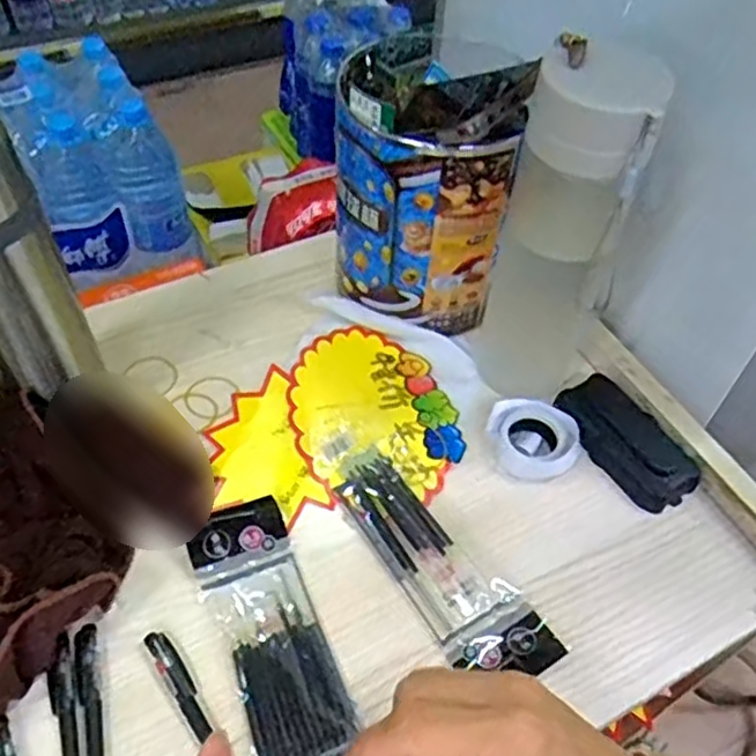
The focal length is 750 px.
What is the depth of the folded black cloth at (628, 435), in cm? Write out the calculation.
Opposite edges: (567, 388), (681, 502)
Real span ≈ 11.8 cm
Span in the image = √((681 − 567)² + (502 − 388)²) = 161 px
Distance = focal length × real span / span in the image = 750 × 11.8 / 161 = 55.0 cm
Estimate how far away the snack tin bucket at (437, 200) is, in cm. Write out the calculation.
Opposite edges: (437, 35), (437, 332)
Real span ≈ 21.8 cm
Span in the image = 332 − 35 = 297 px
Distance = focal length × real span / span in the image = 750 × 21.8 / 297 = 55.1 cm
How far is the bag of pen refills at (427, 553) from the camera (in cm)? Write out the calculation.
Opposite edges: (335, 434), (531, 675)
Real span ≈ 20.3 cm
Span in the image = √((531 − 335)² + (675 − 434)²) = 311 px
Distance = focal length × real span / span in the image = 750 × 20.3 / 311 = 49.0 cm
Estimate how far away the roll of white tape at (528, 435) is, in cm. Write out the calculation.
Opposite edges: (488, 440), (580, 440)
Real span ≈ 6.6 cm
Span in the image = 580 − 488 = 92 px
Distance = focal length × real span / span in the image = 750 × 6.6 / 92 = 53.8 cm
